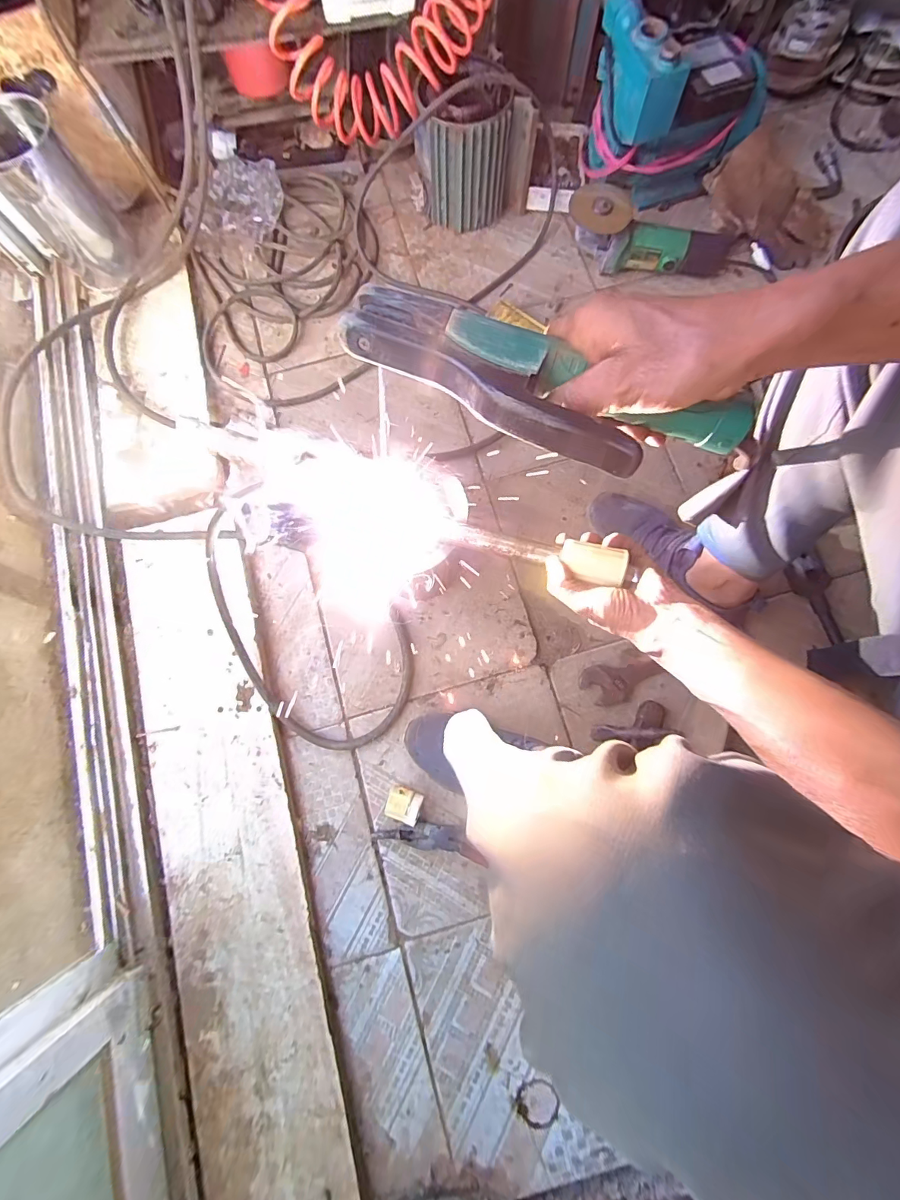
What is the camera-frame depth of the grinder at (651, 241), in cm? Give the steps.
Opposite edges: (570, 203), (726, 267)
Physical size across the view ~ 27.6 cm
Apparent size = sqrt((726 - 570)**2 + (267 - 203)**2) = 169 px
Focal length ~ 450 px
Depth = focal length * physical size / apparent size = 450 * 27.6 / 169 = 73.5 cm
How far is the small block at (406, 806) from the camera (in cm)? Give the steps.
Opposite edges: (410, 788), (398, 823)
Physical size across the view ~ 4.9 cm
Apparent size = sqrt((410 - 398)**2 + (823 - 788)**2) = 37 px
Depth = focal length * physical size / apparent size = 450 * 4.9 / 37 = 59.6 cm
